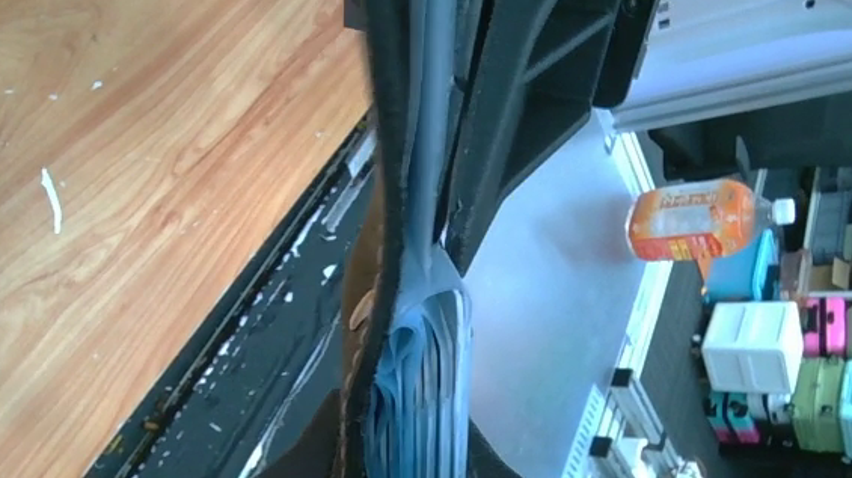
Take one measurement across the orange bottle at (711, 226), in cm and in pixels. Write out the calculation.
Real size ≈ 10.2 cm
Edges: (707, 181), (714, 257)
Size in the image = √((714 - 707)² + (257 - 181)²) = 76 px
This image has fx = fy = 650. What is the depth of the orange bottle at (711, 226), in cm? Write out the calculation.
Depth = focal length × real size / size in the image = 650 × 10.2 / 76 = 87.2 cm
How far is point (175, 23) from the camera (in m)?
0.40
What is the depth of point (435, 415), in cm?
8.8
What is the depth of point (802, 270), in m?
4.24
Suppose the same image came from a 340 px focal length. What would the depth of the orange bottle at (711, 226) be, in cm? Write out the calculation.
Depth = focal length × real size / size in the image = 340 × 10.2 / 76 = 45.6 cm
